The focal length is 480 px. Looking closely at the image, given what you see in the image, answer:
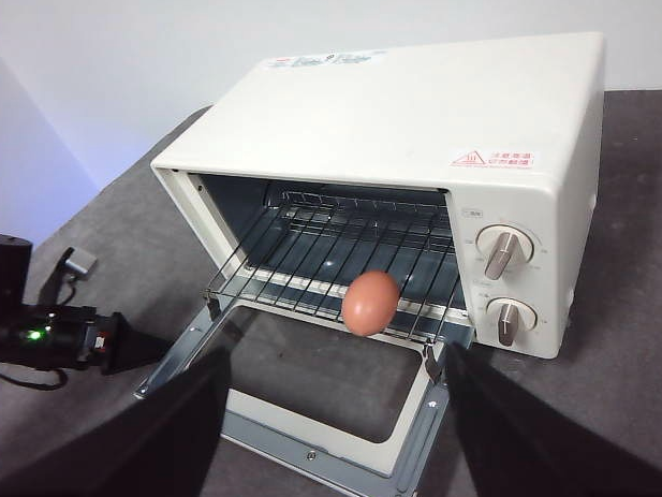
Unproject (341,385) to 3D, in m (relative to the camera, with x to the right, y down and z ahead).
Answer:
(0.010, 0.132, 0.466)

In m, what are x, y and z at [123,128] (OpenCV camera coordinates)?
(-0.500, -0.291, 1.180)

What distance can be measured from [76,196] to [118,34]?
1.856 ft

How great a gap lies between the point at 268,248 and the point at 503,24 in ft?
1.471

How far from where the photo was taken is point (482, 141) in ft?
1.075

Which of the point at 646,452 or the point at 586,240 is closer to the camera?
the point at 646,452

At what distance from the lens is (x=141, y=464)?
78 millimetres

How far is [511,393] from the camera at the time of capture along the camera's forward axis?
0.306 ft

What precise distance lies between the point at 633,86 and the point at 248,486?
0.688 m

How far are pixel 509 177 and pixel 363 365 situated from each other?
0.253 meters

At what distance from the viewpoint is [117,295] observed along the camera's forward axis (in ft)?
2.191

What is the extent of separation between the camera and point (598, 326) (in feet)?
1.411

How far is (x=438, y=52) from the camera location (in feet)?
1.457

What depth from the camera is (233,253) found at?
531 millimetres

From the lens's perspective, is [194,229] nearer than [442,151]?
No

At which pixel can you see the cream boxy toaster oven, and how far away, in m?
[414,129], 0.361 m

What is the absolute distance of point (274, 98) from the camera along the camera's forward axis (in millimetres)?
475

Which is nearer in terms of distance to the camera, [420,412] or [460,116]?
[460,116]
